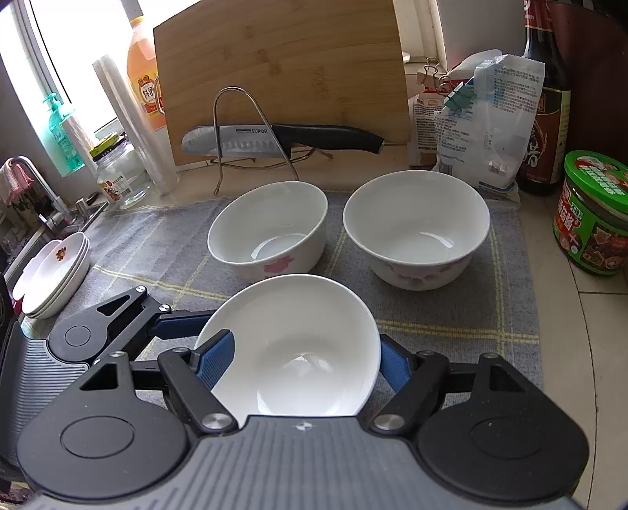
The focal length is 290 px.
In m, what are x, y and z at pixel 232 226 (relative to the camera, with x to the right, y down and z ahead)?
(-0.070, -0.041, 0.279)

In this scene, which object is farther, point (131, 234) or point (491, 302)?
point (131, 234)

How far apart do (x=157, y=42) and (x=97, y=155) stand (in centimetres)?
25.8

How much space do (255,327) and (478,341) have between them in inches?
6.01

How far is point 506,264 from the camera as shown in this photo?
208mm

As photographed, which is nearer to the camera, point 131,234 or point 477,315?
point 477,315

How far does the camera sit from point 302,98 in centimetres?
30.4

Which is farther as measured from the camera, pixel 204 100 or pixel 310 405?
pixel 204 100

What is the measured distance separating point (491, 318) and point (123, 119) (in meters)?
0.579

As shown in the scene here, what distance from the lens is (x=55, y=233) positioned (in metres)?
0.621

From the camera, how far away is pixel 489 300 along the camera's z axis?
0.193m

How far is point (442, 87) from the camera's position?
0.271 meters

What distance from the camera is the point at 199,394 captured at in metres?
0.067

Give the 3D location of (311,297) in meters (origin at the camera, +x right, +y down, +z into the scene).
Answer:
(0.004, 0.017, 0.169)

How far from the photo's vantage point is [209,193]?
1.431 feet

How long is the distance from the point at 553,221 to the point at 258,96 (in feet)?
1.195

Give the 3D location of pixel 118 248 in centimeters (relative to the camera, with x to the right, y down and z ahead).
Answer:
(-29.8, -3.1, 40.1)

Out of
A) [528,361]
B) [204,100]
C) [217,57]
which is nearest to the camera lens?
[528,361]

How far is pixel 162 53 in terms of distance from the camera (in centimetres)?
32.4

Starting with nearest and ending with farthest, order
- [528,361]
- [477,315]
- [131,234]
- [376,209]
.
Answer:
[528,361] < [477,315] < [376,209] < [131,234]

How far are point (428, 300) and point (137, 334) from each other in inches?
8.07

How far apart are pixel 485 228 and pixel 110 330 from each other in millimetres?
253

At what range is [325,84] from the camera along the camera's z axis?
286 millimetres
